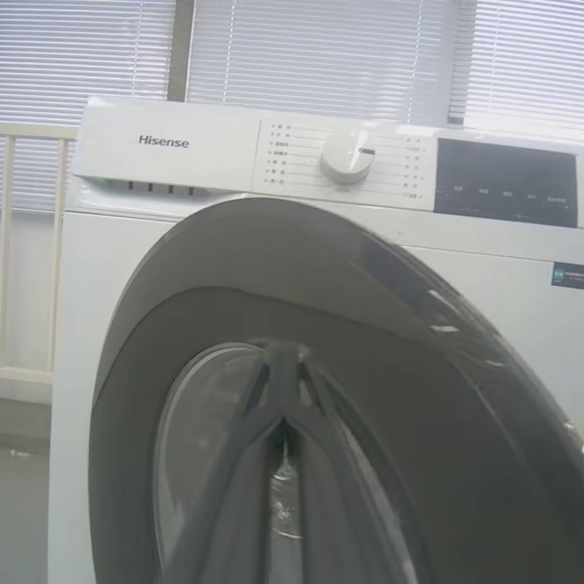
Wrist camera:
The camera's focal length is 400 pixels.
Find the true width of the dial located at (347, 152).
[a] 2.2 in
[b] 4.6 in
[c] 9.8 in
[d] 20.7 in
a
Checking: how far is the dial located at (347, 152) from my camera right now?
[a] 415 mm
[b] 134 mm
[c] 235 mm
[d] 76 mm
a
